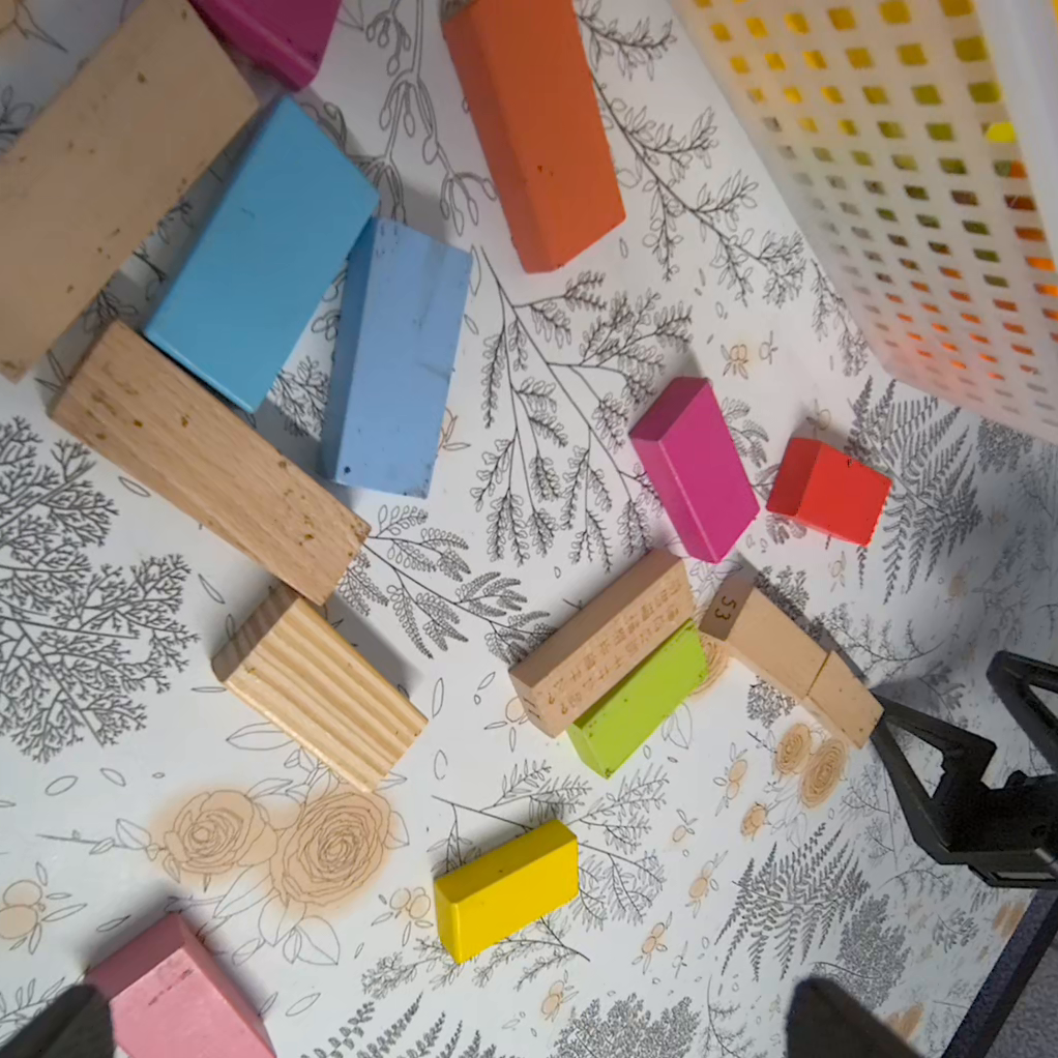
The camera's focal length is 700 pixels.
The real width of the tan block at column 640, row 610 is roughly 2.8 cm.
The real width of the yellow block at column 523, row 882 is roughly 3.0 cm.
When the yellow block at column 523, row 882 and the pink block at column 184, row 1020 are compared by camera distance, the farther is the yellow block.
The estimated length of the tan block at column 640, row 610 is 7.7 cm.
